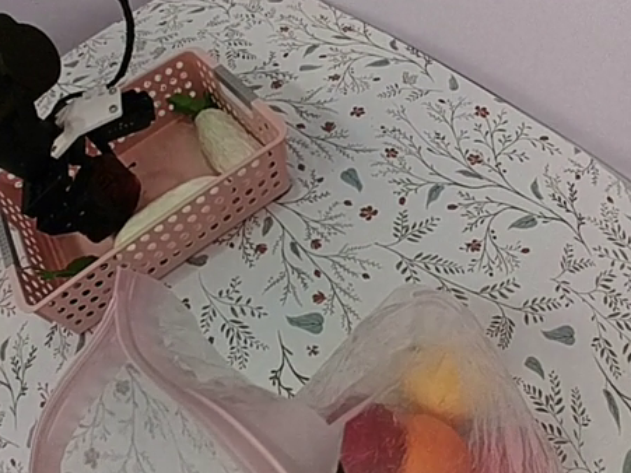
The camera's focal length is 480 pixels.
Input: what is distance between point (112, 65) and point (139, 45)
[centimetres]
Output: 5.5cm
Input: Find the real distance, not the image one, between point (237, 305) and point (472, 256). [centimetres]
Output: 22.2cm
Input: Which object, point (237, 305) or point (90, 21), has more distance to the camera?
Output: point (90, 21)
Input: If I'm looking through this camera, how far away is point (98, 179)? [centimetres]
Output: 39.9cm
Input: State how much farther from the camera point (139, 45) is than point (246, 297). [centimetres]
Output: 25.2cm
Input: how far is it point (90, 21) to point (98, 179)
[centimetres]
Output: 55.0cm
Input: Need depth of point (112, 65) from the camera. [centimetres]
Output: 66.8cm
